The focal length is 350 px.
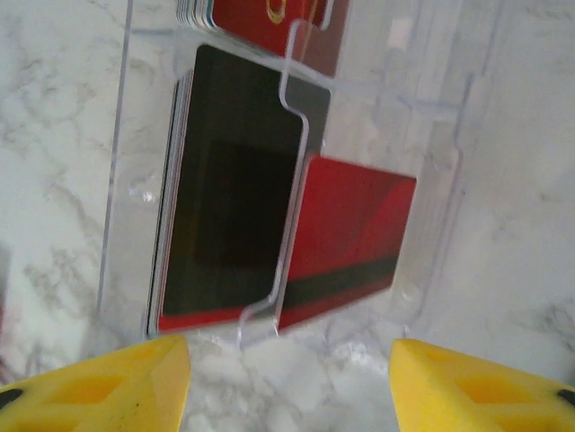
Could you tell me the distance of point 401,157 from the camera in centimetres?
16.7

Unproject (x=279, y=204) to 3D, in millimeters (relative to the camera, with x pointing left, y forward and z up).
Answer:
(3, 127, 5)

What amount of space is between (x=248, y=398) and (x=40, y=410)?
17.9 centimetres

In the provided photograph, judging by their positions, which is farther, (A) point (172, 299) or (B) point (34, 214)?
(B) point (34, 214)

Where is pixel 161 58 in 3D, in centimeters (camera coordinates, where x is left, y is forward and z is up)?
(8.5, 23.7, 10.8)

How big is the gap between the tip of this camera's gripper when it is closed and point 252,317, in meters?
0.040

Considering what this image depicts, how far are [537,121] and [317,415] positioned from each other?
17.9cm

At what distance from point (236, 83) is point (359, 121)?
3.38 inches

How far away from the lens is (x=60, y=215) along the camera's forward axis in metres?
0.304

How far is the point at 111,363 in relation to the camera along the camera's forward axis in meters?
0.074

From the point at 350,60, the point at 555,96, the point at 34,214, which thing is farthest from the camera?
the point at 34,214

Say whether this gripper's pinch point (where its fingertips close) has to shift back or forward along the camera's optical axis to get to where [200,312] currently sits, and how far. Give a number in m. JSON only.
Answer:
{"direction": "forward", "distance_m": 0.027}

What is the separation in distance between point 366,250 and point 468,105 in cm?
8.0

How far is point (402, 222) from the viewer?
0.158 meters

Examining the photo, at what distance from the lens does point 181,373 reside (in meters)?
0.089

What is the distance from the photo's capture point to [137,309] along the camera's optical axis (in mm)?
262

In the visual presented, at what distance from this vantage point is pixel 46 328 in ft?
1.066

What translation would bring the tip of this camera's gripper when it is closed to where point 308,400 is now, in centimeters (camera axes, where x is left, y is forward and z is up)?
(-1.1, 10.5, -6.6)

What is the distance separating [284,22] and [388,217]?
82mm

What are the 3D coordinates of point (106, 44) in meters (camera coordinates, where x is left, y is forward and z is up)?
(0.136, 0.264, 0.131)

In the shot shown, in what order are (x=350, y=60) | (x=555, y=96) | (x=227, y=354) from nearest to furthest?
(x=555, y=96) → (x=350, y=60) → (x=227, y=354)

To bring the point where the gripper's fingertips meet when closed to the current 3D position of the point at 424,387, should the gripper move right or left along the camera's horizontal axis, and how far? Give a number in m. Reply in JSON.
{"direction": "right", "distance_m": 0.027}

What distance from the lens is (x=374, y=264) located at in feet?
0.473

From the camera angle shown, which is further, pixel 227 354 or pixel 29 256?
pixel 29 256

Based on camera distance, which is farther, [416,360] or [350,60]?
[350,60]

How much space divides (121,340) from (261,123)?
235mm

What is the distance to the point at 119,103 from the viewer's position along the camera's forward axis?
26.0 centimetres
